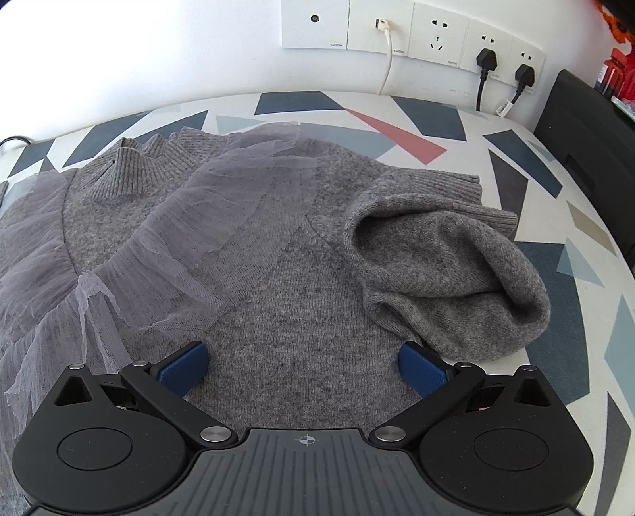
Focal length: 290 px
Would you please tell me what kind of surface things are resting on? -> A white surface with geometric shapes
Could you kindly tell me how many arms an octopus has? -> Eight arms
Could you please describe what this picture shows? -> A black gripper with blue pads is positioned over a grey knit sweater with sheer tulle ruffles, with wall sockets and plugged-in cables behind it.
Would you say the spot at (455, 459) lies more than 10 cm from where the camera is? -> No
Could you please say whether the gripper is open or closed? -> It is open.
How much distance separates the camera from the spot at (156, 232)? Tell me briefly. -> Estimated at 17.8 cm.
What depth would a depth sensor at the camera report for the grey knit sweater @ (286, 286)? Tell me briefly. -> Around 16.9 cm.
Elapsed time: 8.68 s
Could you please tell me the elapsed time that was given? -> The elapsed time given is 8.68 s.
